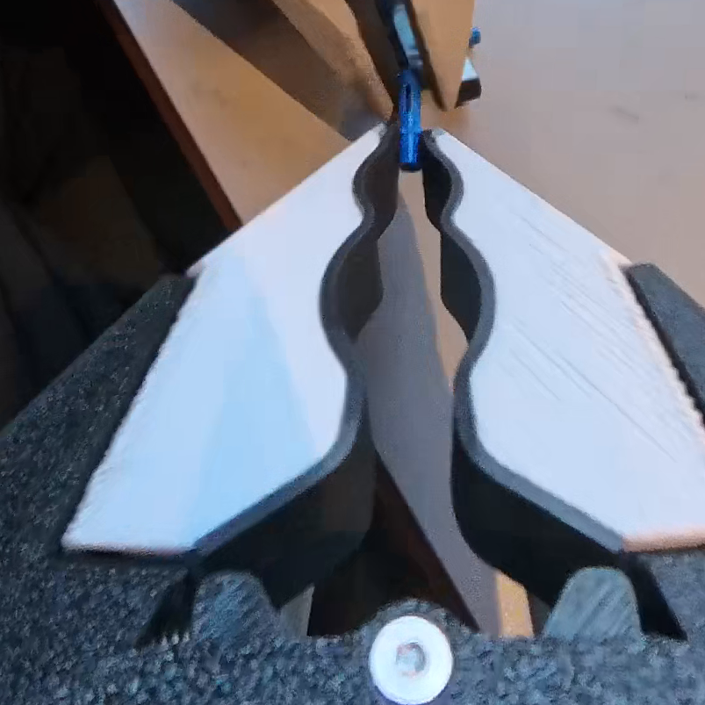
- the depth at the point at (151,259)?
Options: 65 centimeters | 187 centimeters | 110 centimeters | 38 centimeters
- 38 centimeters
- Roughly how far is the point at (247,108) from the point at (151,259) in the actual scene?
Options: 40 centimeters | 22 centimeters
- 22 centimeters
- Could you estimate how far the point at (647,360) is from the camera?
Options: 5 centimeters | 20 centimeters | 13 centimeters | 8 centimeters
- 8 centimeters
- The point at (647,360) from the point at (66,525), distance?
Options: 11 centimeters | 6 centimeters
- 6 centimeters
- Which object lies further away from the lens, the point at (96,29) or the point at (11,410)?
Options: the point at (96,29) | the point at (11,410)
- the point at (96,29)
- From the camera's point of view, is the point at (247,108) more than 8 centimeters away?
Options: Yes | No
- Yes
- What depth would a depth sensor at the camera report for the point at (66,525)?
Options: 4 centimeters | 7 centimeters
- 7 centimeters
